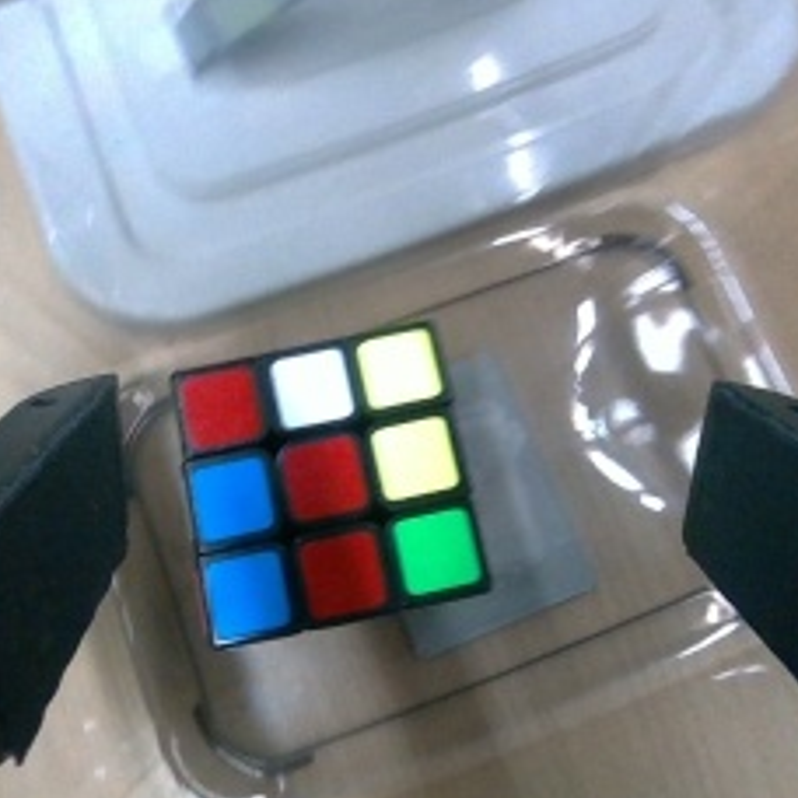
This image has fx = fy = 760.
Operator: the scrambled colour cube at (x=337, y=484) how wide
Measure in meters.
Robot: Best guess: 0.054 m.
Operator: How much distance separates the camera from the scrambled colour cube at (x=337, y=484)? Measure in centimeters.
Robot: Its depth is about 15.0 cm.
